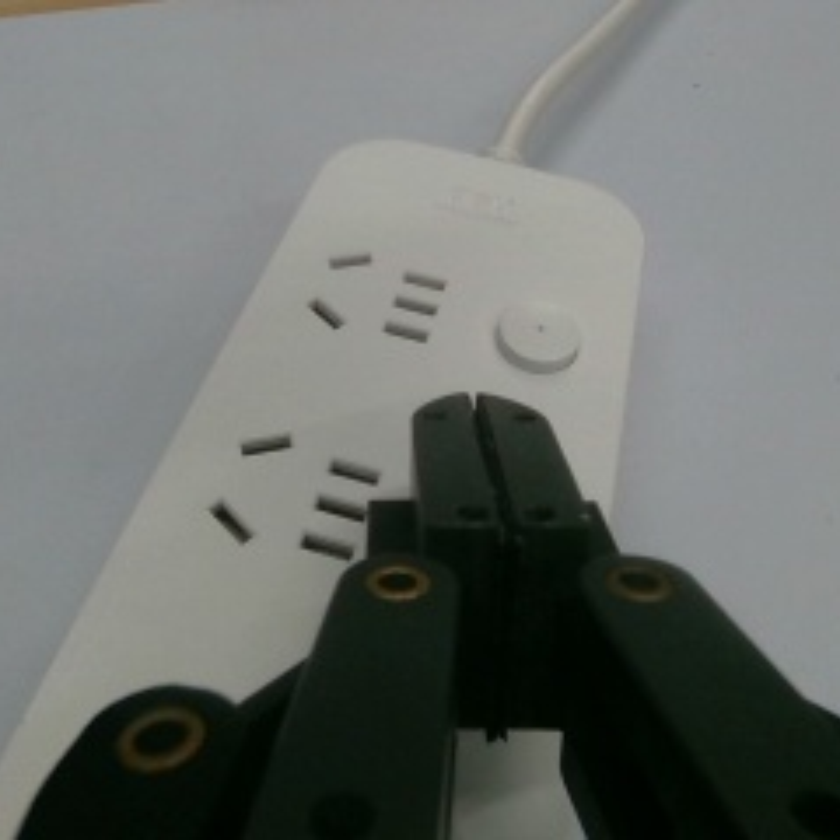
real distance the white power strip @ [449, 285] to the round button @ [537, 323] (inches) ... 0.7
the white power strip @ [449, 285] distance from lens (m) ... 0.139
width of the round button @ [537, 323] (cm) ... 1.4
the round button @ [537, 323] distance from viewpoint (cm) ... 13.3
